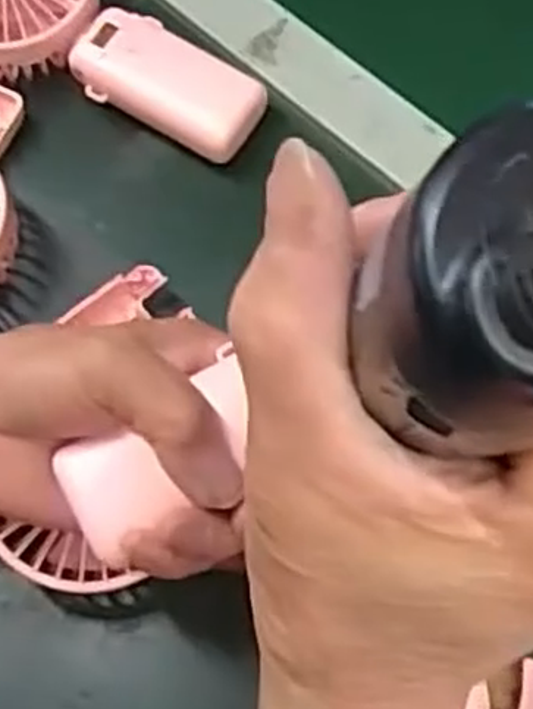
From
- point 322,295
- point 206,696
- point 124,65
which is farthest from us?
point 124,65

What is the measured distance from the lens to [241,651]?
1.358 ft

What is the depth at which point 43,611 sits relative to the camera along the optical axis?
42.3cm

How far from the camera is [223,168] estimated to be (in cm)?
49.1

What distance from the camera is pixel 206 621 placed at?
41.8cm

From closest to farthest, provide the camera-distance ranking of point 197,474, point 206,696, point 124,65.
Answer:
point 197,474, point 206,696, point 124,65

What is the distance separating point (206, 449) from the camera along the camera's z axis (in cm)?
32.7

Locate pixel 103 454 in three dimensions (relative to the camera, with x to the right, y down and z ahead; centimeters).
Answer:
(-5.4, 3.3, 34.3)

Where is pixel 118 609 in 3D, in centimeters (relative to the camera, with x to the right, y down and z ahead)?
(-6.0, 10.2, 42.1)

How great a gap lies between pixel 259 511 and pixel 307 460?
0.67 inches

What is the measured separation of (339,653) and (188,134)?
0.340m

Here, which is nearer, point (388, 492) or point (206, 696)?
point (388, 492)

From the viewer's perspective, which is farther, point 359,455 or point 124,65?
point 124,65

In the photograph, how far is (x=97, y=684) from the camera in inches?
16.39

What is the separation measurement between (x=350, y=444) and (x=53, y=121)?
381 mm

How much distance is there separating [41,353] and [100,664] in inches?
5.94

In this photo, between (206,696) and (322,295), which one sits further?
(206,696)

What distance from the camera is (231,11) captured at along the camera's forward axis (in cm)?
51.5

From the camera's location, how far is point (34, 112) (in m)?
0.508

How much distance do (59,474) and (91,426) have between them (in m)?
0.020

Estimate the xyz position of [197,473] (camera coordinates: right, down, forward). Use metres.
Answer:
(-0.022, 0.038, 0.329)

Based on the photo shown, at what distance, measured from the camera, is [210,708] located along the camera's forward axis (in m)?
0.411

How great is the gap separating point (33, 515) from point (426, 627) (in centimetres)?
20.9
